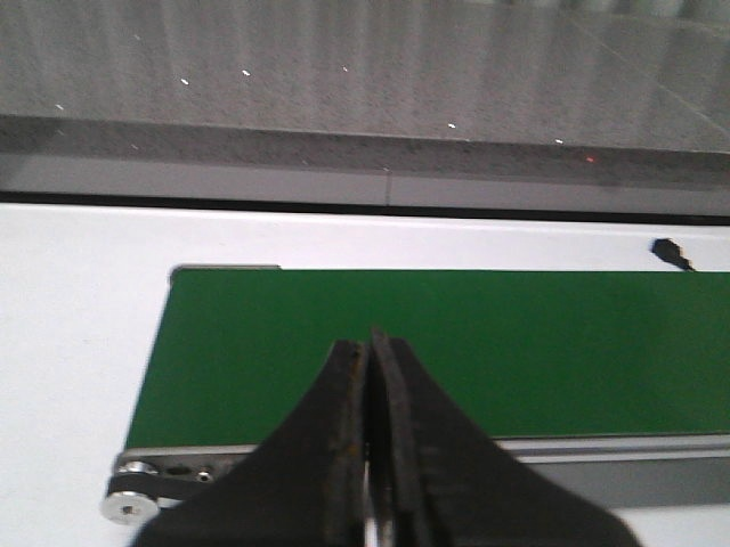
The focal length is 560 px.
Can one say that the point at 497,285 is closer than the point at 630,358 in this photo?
No

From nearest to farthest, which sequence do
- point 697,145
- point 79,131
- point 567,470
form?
point 567,470, point 79,131, point 697,145

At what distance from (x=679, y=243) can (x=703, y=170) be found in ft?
0.274

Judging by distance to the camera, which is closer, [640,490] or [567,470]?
[567,470]

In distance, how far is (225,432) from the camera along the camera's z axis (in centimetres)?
30.5

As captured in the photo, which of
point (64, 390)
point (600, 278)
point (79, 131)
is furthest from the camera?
point (79, 131)

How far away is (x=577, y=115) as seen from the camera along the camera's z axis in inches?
26.21

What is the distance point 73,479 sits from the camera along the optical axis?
349 millimetres

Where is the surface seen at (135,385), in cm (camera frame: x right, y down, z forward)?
(-16.7, 9.8, 41.0)

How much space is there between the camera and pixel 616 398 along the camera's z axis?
0.347m

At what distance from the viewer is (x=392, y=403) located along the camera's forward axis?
0.086 meters

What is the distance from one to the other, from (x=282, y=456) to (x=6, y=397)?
408 millimetres

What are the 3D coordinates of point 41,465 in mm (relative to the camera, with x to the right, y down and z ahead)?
(-202, 134, 354)

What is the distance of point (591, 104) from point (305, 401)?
712 mm

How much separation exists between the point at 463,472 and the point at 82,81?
26.13 inches

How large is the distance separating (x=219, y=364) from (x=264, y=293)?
71 millimetres

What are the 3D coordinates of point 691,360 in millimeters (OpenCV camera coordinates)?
(217, 74, 379)

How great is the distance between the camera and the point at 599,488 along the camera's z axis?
0.371 meters

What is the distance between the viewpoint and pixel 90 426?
38.0 cm

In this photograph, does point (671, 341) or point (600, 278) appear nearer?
point (671, 341)

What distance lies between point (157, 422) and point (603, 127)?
56.0cm

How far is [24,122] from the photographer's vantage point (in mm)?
539

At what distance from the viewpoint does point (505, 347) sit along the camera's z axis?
0.377 metres
